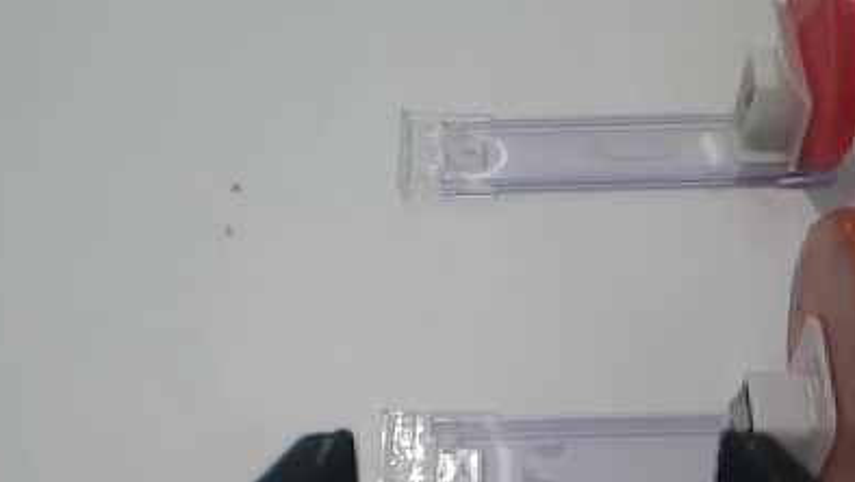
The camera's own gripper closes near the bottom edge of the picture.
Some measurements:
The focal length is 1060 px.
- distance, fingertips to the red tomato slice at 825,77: 0.262 meters
